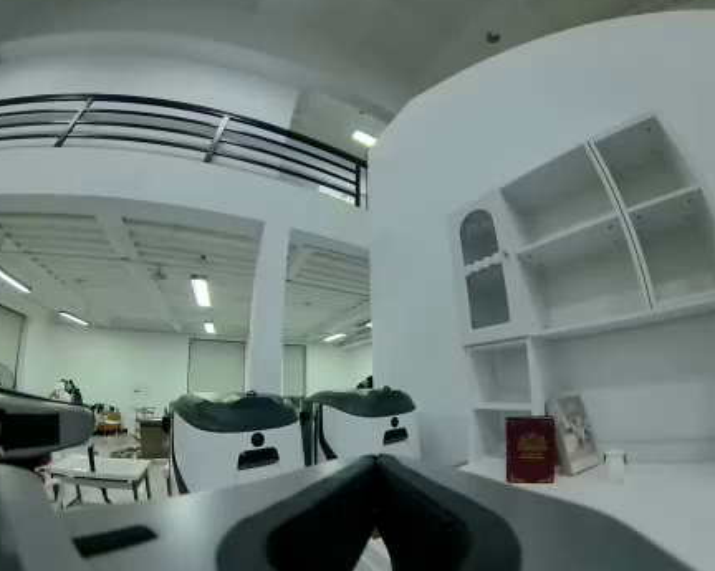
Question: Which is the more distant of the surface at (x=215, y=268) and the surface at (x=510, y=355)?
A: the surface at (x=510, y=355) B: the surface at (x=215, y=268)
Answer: B

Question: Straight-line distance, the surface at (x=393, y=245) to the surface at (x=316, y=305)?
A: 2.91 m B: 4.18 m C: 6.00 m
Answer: A

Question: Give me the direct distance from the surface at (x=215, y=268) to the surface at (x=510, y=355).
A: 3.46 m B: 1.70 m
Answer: A

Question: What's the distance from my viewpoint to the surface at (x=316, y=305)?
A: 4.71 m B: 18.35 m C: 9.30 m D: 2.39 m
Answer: A

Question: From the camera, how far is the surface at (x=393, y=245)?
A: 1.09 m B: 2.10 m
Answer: B

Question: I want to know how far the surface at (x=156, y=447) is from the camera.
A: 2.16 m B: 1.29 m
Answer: A

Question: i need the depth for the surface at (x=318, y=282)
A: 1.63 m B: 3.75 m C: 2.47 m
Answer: B

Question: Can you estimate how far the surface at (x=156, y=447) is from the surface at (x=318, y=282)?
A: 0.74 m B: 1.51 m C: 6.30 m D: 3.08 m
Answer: D

